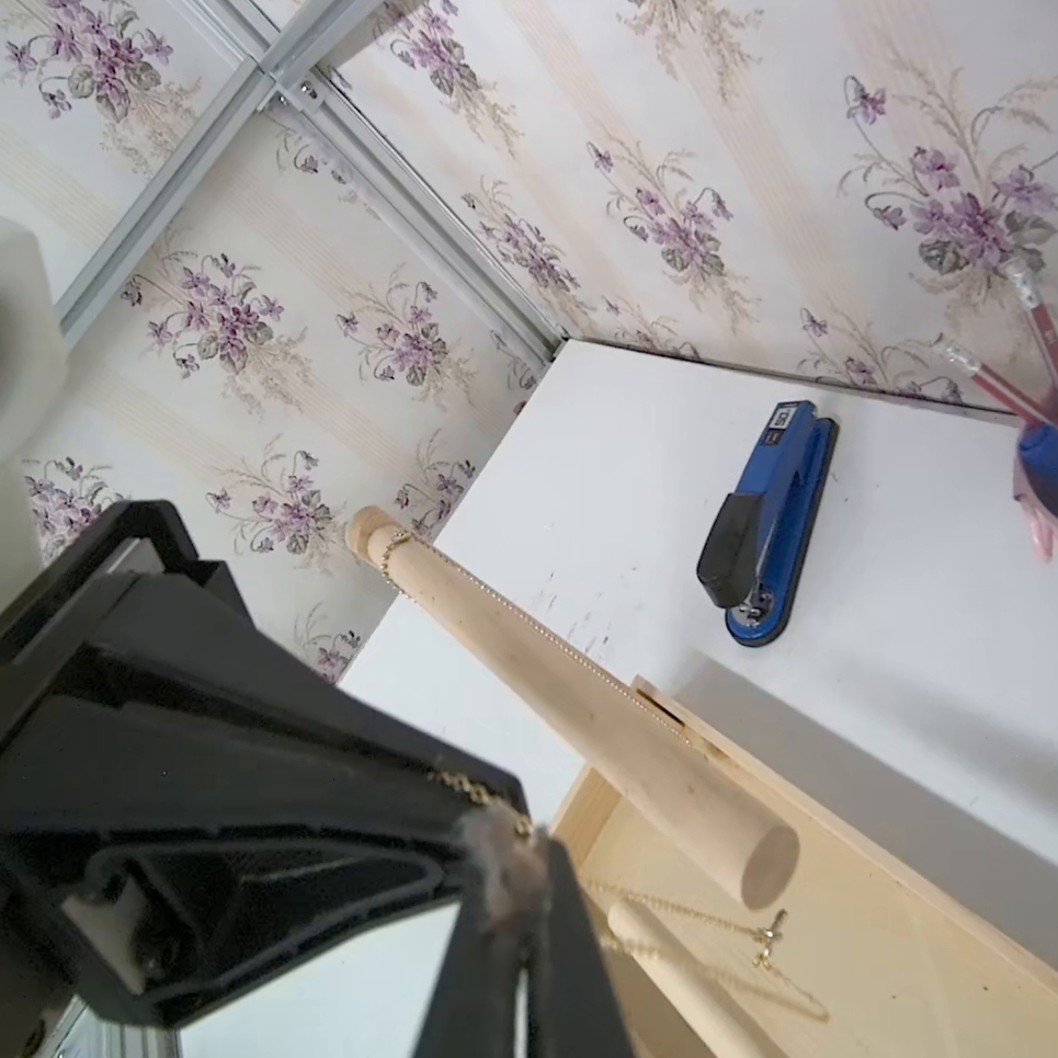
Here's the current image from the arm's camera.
In the real world, the longest dimension of the blue stapler is about 149 mm.
